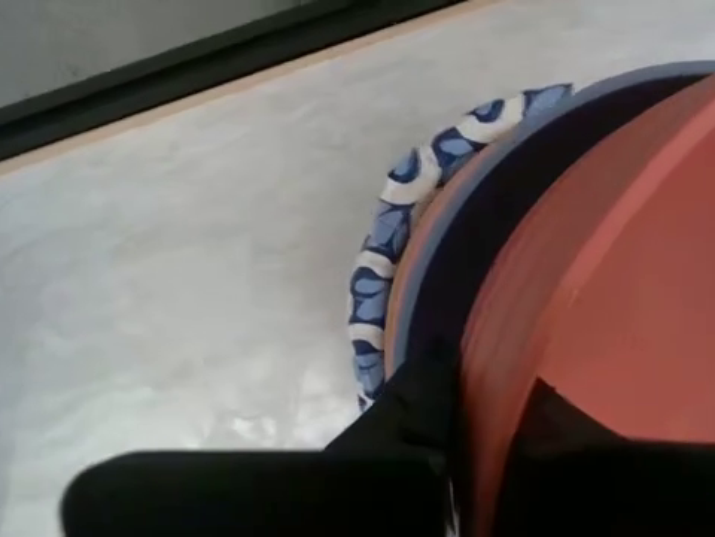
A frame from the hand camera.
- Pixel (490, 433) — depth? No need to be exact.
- About 7 cm
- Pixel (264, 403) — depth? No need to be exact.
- About 24 cm
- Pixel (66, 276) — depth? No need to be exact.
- About 24 cm
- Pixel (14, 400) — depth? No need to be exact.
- About 24 cm
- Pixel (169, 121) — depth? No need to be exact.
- About 23 cm
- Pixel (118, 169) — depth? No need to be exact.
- About 23 cm
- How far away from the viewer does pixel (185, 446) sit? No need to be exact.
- About 24 cm
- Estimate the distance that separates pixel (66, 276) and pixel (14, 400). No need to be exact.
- About 6 cm
